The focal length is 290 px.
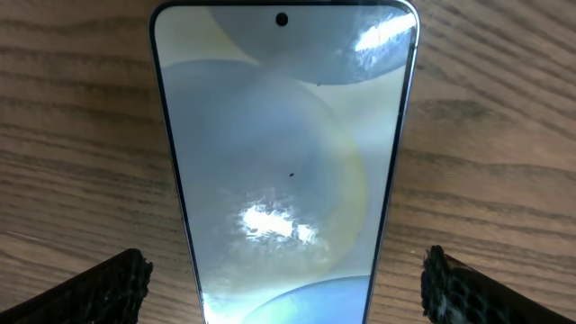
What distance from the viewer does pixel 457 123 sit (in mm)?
100

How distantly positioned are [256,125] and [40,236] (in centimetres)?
10.8

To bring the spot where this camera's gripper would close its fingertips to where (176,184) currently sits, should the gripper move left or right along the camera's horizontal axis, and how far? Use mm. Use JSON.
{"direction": "left", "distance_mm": 39}

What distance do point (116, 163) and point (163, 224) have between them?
3.1cm

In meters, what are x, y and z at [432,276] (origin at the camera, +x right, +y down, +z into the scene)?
(0.047, 0.037, 0.095)

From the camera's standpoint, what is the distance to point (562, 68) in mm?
92

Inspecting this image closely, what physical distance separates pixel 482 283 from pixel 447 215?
0.161ft

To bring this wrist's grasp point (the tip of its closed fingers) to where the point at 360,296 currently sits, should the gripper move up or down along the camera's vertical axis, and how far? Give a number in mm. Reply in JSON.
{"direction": "down", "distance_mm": 22}

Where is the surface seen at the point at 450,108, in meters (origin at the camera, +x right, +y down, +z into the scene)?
(0.054, -0.018, 0.097)

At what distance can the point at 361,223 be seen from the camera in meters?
0.107

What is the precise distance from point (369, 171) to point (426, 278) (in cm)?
4.3

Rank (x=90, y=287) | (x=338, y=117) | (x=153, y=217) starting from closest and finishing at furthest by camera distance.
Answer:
(x=90, y=287) → (x=338, y=117) → (x=153, y=217)

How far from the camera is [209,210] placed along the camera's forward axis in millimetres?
107

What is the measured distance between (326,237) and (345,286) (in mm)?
27

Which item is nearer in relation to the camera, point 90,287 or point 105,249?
point 90,287

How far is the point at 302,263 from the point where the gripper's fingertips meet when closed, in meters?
0.023

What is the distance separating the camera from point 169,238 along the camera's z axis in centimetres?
12.3

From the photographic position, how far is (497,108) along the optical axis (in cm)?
9.8

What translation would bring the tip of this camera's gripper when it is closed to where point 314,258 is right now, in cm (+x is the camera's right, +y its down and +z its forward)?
(1.1, 0.4, 2.0)

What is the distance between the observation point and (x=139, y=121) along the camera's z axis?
0.100 meters

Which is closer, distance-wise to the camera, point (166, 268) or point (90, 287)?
point (90, 287)

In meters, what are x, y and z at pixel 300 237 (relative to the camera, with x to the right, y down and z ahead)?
(0.004, 0.028, 0.111)

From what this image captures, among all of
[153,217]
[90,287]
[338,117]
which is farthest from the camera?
[153,217]

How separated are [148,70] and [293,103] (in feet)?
0.157

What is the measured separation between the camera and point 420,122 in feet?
0.327

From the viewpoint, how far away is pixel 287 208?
4.16 inches
